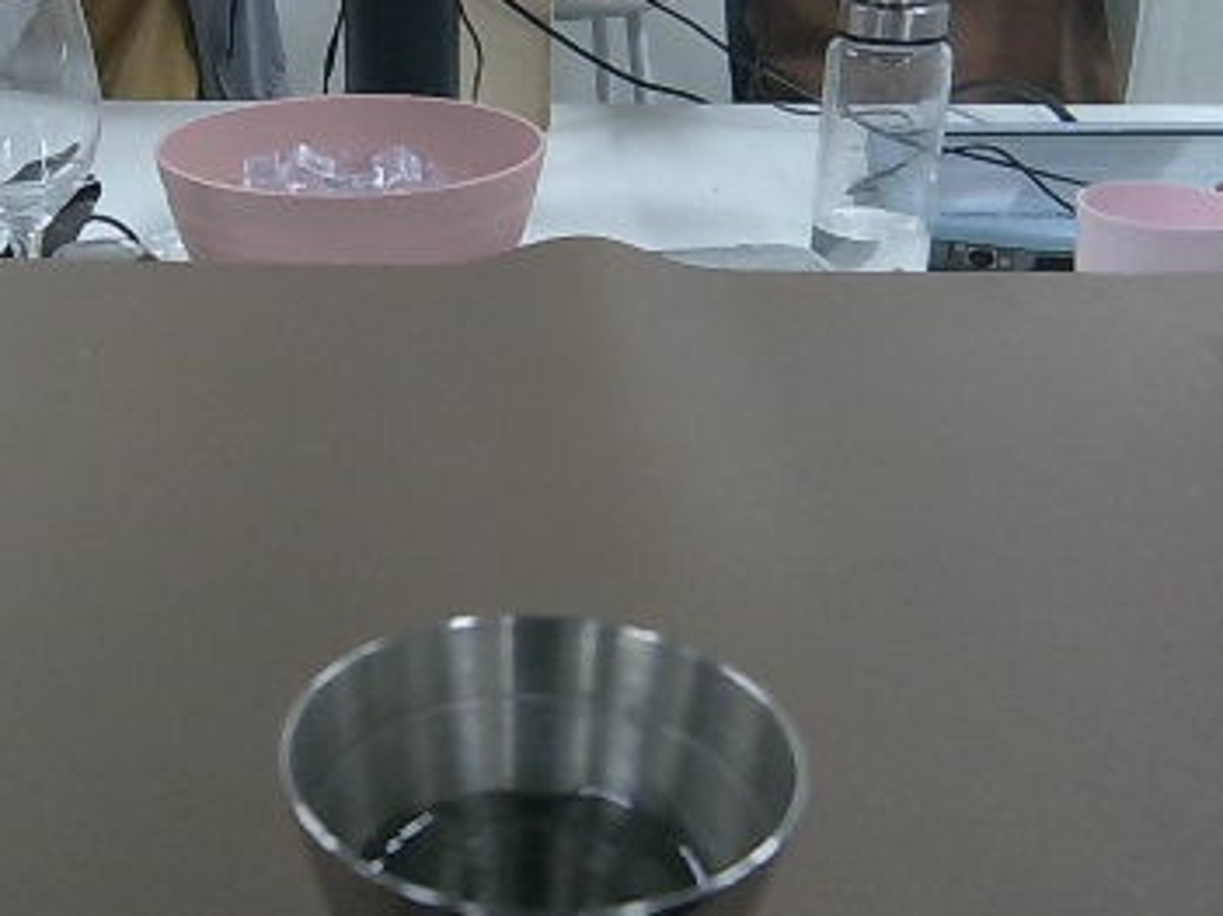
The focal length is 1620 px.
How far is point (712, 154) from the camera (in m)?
1.127
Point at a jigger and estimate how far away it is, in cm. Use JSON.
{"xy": [548, 806], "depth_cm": 16.7}
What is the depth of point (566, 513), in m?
0.429
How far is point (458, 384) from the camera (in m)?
0.506
